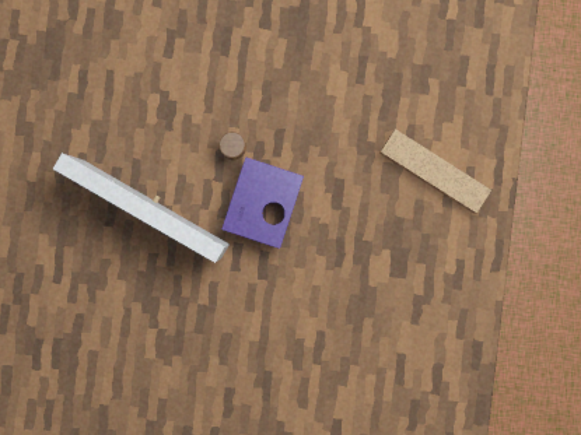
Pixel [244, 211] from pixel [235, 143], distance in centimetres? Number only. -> 8.7
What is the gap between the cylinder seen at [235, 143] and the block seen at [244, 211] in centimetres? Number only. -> 0.7
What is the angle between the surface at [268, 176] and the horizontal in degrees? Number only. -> 0
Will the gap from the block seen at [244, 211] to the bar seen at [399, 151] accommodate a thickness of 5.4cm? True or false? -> True
